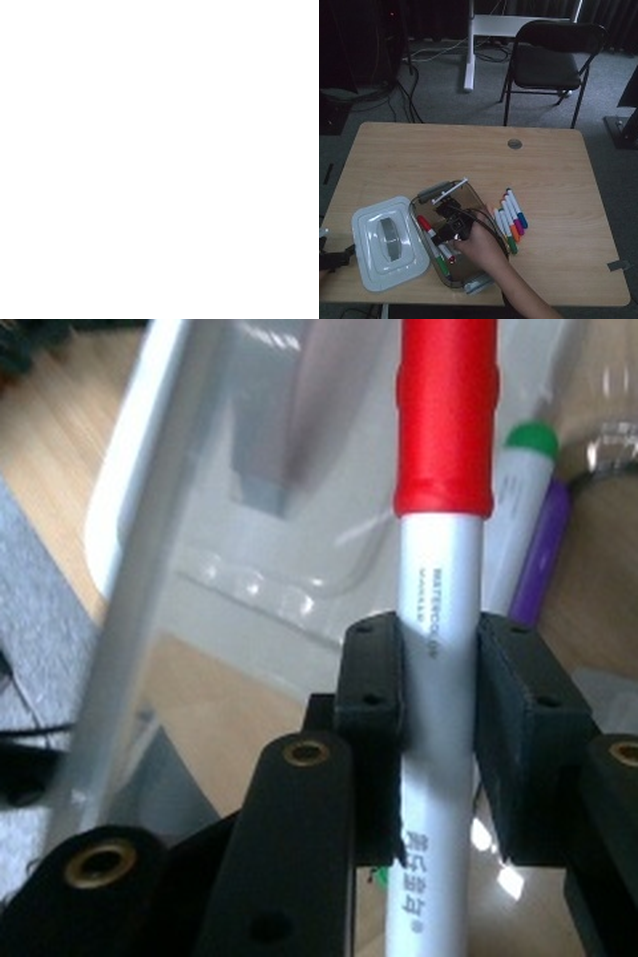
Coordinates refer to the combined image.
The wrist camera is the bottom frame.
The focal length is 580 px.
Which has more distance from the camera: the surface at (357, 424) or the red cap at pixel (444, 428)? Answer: The surface at (357, 424) is more distant.
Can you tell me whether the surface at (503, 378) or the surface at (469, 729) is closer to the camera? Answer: Closer: the surface at (469, 729)
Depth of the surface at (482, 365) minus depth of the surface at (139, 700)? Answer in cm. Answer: Estimated -15.5 cm.
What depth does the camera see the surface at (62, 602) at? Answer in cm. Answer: 121.0 cm, roughly.
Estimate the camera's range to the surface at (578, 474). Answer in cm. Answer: Looks like 17.2 cm.
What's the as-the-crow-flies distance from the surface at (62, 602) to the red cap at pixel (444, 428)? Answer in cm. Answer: Straight line: 123.4 cm.
